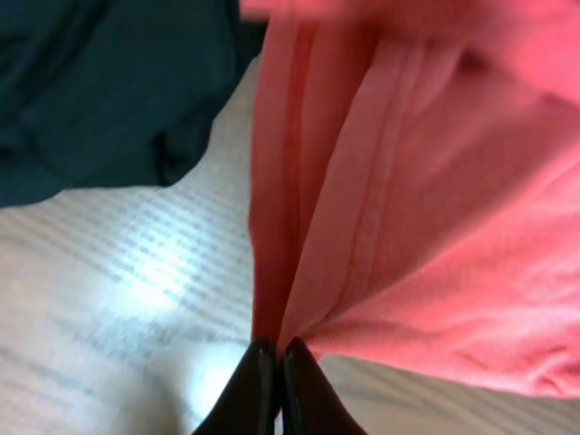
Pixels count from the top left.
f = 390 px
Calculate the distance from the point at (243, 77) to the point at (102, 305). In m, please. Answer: 0.145 metres
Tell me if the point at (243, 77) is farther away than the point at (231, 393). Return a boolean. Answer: True
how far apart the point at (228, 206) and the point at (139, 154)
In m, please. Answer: 0.052 metres
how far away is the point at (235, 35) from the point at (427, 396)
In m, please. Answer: 0.236 metres
